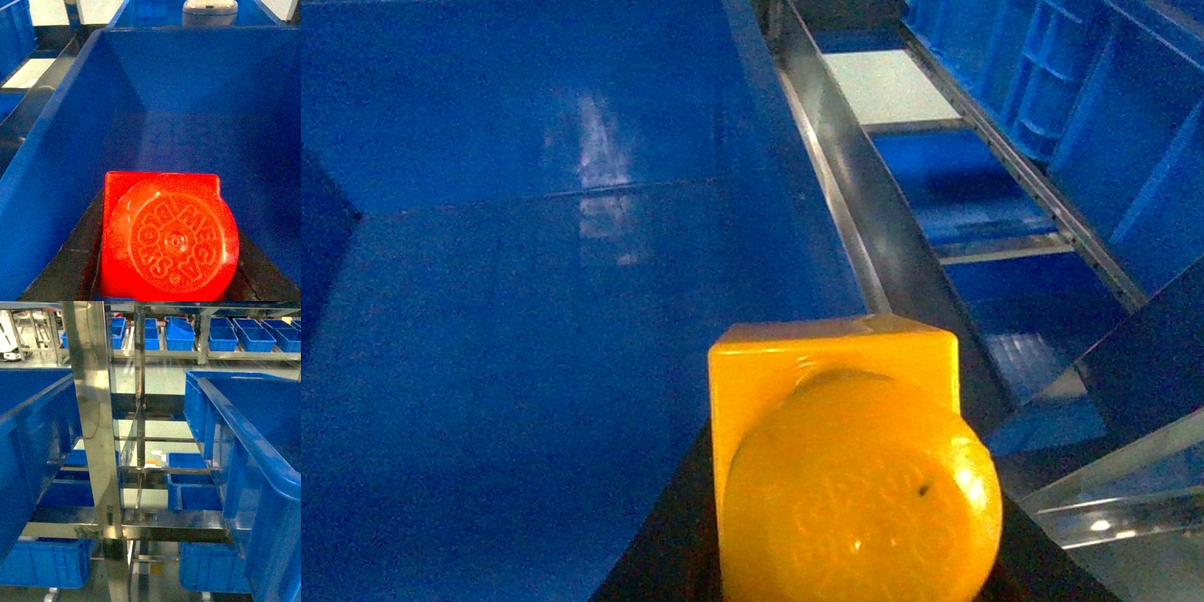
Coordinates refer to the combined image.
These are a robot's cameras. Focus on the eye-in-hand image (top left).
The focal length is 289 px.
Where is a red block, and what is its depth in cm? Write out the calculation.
Location: (168, 234)
Endpoints: (103, 236), (239, 239)
Size in the image = sqrt((239 - 103)^2 + (239 - 236)^2) = 136 px
Actual size ≈ 3.1 cm
Depth = focal length * actual size / size in the image = 289 * 3.1 / 136 = 6.6 cm
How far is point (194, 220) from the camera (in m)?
0.066
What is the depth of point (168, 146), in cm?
50.9
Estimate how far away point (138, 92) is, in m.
0.560
